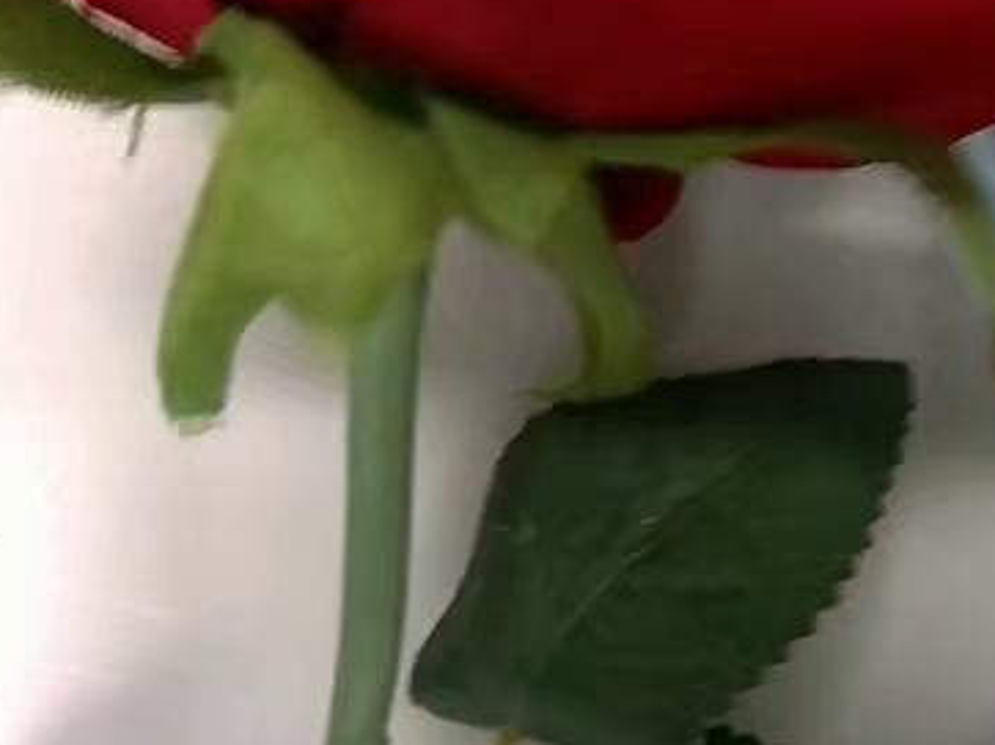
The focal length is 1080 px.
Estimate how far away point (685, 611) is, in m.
0.10
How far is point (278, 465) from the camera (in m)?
0.11
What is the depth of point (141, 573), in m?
0.11
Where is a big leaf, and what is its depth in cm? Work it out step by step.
Position in the image: (636, 573)
Opposite edges: (497, 469), (824, 605)
Apparent size = √((824 - 497)² + (605 - 469)²) = 354 px
Physical size ≈ 3.2 cm
Distance from the camera = focal length · physical size / apparent size = 1080 · 3.2 / 354 = 9.8 cm
